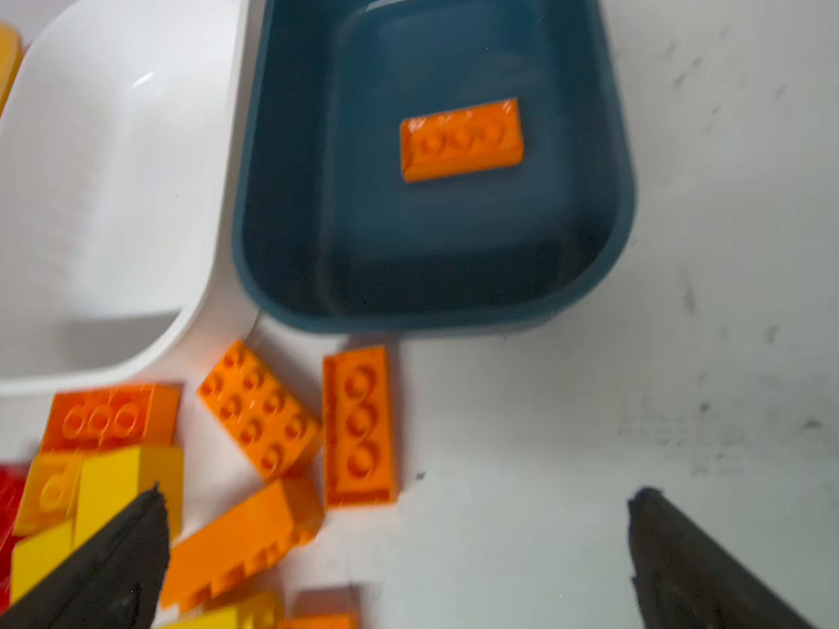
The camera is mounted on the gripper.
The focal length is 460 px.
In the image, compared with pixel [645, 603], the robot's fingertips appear higher.
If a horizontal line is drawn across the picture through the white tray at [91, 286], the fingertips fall below it.
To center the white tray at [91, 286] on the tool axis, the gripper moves 19.8 cm to the left and 6.4 cm down.
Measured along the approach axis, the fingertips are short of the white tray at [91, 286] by 19.1 cm.
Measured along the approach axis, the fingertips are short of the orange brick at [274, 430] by 9.5 cm.
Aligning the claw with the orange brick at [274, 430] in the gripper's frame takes 5.9 cm to the left and 7.9 cm down.
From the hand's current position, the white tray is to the left.
